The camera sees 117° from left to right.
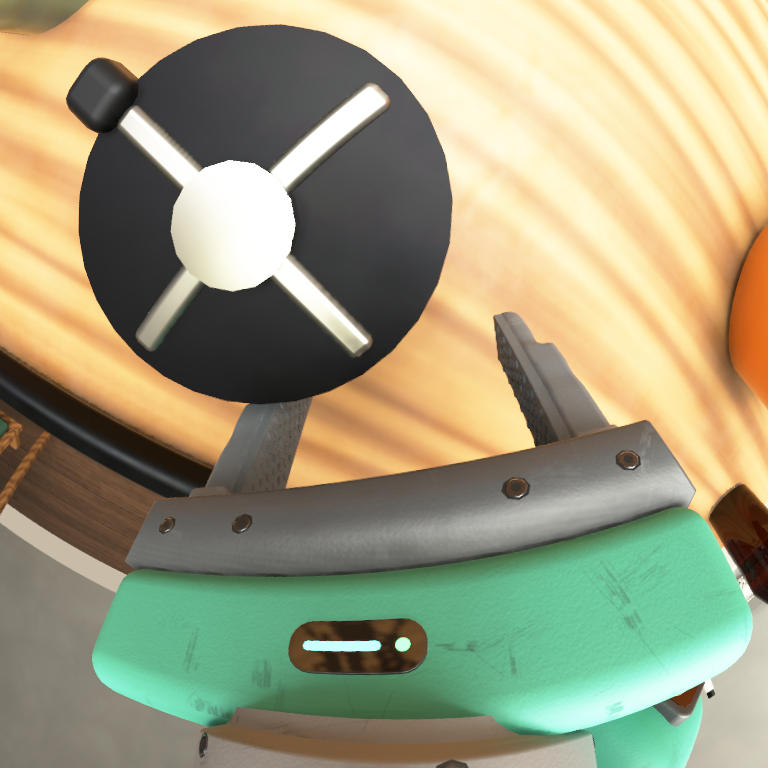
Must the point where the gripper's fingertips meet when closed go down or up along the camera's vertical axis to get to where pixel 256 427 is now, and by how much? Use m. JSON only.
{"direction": "down", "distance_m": 0.025}

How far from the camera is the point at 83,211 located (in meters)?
0.084

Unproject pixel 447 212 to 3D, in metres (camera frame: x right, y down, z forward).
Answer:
(0.017, -0.047, 0.095)

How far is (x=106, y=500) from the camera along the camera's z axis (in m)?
1.538

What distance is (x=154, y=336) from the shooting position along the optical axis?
0.346ft

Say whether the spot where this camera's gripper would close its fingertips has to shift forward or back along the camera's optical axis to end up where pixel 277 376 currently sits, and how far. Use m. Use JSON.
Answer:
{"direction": "back", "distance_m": 0.034}

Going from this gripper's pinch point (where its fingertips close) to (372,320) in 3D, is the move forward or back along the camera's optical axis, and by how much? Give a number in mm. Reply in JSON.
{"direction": "back", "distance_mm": 42}

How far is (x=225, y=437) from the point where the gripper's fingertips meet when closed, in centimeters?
14.5

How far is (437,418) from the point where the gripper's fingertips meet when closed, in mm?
90

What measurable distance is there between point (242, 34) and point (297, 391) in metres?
0.113

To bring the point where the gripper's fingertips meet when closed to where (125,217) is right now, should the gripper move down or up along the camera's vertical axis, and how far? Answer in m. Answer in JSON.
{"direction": "up", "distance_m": 0.040}

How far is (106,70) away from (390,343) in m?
0.124

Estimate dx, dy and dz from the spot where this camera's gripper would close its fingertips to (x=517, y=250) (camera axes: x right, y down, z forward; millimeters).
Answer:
(64, -59, 28)

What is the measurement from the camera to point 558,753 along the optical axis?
24 mm

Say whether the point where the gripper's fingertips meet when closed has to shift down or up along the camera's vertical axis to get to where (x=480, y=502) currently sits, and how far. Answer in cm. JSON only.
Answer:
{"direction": "down", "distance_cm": 3.0}

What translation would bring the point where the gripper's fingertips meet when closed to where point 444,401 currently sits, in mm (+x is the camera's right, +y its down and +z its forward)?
(31, 22, 73)

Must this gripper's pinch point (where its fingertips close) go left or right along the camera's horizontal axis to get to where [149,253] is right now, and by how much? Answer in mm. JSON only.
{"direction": "left", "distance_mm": 77}

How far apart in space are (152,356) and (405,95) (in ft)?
0.371

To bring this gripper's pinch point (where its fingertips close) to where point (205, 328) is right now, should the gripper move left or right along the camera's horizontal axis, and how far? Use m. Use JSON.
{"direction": "left", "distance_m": 0.062}

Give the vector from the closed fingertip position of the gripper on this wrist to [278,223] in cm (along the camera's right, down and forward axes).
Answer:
(-3.3, -3.0, -6.4)
